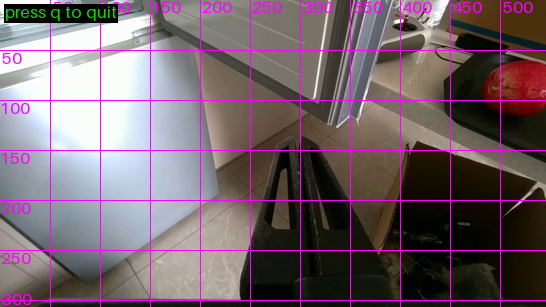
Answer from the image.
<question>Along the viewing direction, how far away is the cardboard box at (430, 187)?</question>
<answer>45.7in.</answer>
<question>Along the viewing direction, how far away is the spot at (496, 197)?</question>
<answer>41.9in.</answer>
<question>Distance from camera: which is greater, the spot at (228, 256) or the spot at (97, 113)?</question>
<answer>The spot at (228, 256).</answer>
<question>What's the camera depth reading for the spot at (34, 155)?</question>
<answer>26.6in.</answer>
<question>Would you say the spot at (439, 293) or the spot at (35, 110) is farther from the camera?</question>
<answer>The spot at (439, 293).</answer>
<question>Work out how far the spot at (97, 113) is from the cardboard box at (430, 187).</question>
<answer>48.6in.</answer>
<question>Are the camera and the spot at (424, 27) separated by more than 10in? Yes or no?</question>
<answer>Yes.</answer>
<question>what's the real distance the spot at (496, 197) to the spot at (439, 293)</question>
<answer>17.1in.</answer>
